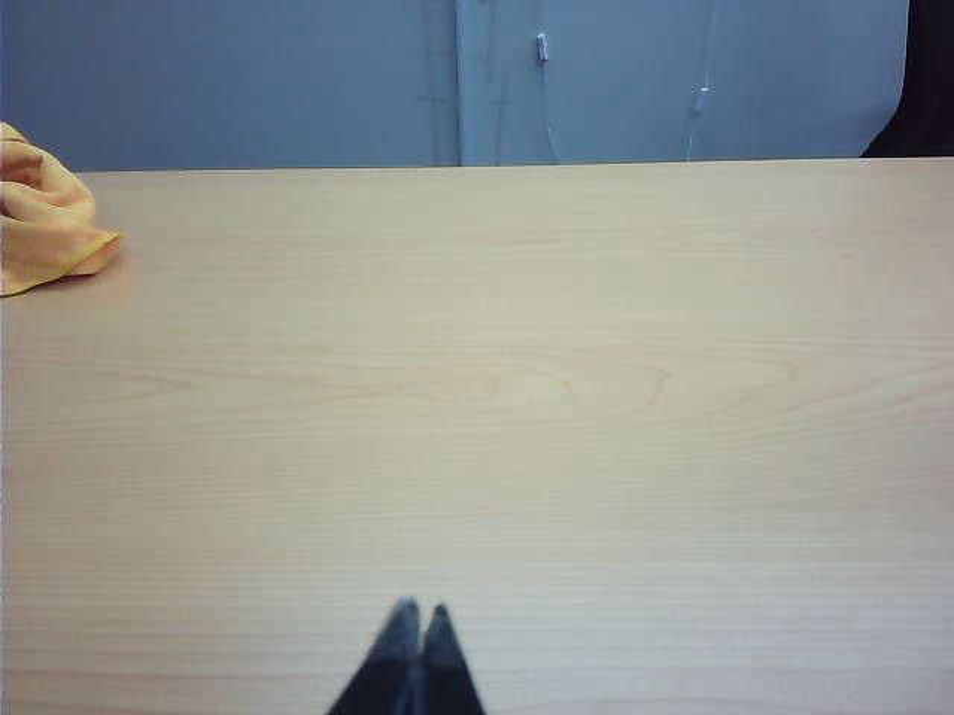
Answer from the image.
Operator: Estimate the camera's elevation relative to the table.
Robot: Around 0.217 metres.
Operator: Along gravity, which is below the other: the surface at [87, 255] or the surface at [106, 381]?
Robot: The surface at [106, 381].
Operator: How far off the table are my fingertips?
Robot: Around 0.134 metres.
